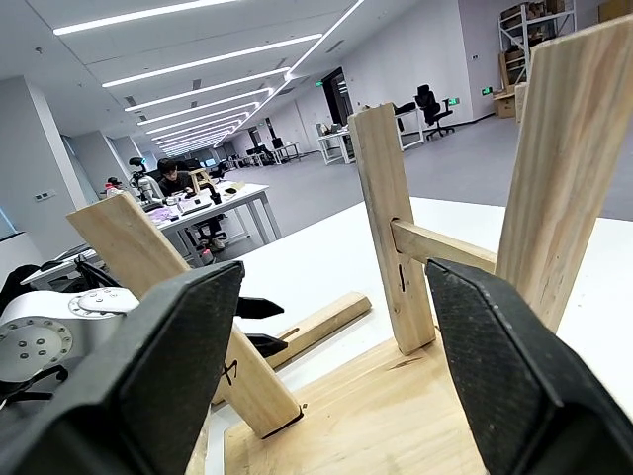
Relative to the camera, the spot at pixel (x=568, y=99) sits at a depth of eight centimetres.
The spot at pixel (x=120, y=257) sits twenty centimetres from the camera.
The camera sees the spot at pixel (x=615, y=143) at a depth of nine centimetres.
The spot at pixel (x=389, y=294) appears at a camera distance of twenty-six centimetres.
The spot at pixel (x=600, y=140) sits nine centimetres from the camera.
